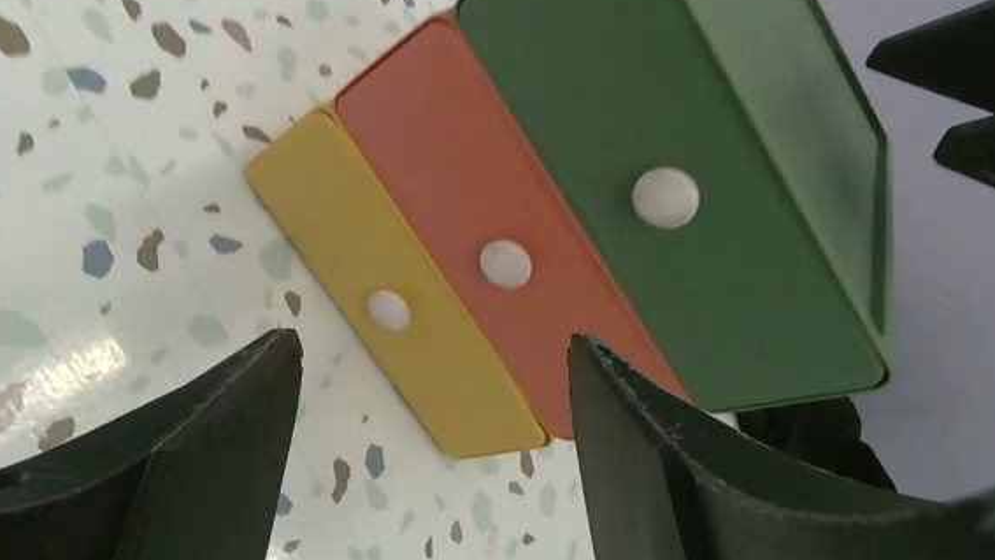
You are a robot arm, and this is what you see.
Q1. Is the arm more likely to bump nearby things while moving the white knob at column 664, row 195 than while moving the yellow drawer at column 313, row 178?
Options: no | yes
A1. no

Q2. Which would be harder to squeeze onto a nearly full shelf, the yellow drawer at column 313, row 178 or the white knob?
Options: the yellow drawer | the white knob
A2. the yellow drawer

Q3. From which side should air be blown at the yellow drawer at column 313, row 178 to move it toward the photo's middle, left or right?
Options: right | left
A3. left

